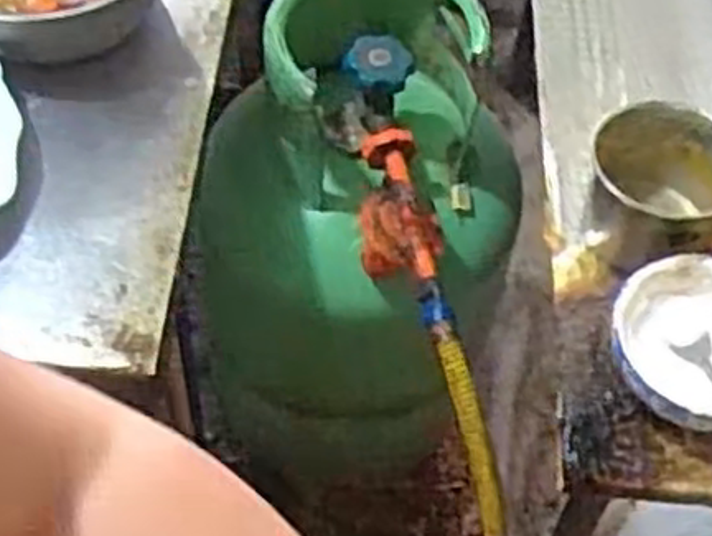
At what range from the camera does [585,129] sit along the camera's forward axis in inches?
32.31

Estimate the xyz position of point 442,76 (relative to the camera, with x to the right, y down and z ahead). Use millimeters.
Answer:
(78, -172, 1029)

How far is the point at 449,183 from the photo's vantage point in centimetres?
99.2

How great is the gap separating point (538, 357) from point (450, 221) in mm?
516

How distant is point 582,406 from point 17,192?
38.8 cm

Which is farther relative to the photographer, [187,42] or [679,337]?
[187,42]

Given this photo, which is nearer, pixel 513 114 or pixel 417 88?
pixel 417 88

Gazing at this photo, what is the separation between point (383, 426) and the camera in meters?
1.191

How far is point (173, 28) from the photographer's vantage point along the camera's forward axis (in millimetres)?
879

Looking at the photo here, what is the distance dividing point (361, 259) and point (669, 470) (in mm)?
345

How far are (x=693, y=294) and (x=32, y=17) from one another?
0.474 meters

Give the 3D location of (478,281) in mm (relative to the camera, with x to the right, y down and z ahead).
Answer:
(111, 12, 1039)

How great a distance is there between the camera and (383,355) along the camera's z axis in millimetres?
1102

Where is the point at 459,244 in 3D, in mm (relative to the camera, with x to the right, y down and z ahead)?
(91, -21, 1019)

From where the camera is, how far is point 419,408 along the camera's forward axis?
1.161 meters

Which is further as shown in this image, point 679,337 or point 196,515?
point 679,337

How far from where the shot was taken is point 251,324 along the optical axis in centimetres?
106.7

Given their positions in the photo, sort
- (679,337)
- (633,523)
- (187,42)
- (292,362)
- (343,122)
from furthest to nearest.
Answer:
(633,523)
(292,362)
(343,122)
(187,42)
(679,337)

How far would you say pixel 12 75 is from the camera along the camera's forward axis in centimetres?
79.2

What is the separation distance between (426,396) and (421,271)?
0.924ft

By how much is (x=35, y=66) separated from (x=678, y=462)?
20.00 inches

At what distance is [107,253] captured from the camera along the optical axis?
2.460 feet

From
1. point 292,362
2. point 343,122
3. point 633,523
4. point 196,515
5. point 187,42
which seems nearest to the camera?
point 196,515
